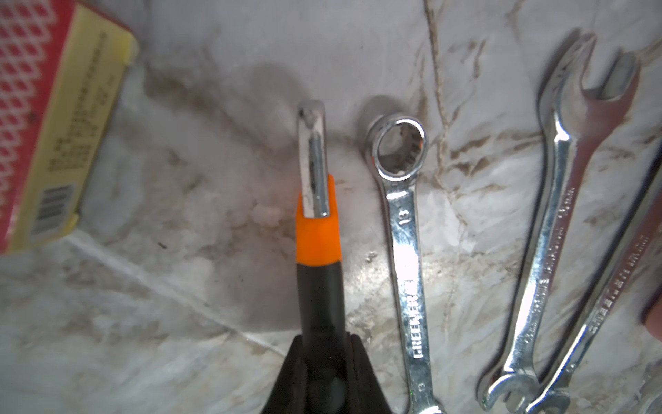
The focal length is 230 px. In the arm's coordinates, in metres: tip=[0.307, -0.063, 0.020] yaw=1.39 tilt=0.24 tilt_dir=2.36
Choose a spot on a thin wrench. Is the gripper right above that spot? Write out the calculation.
Thin wrench: pixel (559, 374)
Where the gripper would land: (327, 346)
Offset right in the picture ≈ 0.136 m
Offset up in the picture ≈ -0.045 m
Picture right, in the arm's axes = (cos(yaw), sin(yaw)) = (cos(1.39), sin(1.39)) = (0.180, 0.984)
Picture up, in the arm's axes = (-sin(yaw), cos(yaw)) = (-0.984, 0.180)
Move = offset right * picture right + offset up * picture up = 0.136 * (0.180, 0.984) + (-0.045) * (-0.984, 0.180) = (0.069, 0.126) m
Goal = tip + move = (0.307, -0.063) + (0.069, 0.126) = (0.376, 0.063) m
Length of the move = sqrt(0.069^2 + 0.126^2) = 0.144 m
Lined up (within 0.02 m)? 0.144 >= 0.02, so no
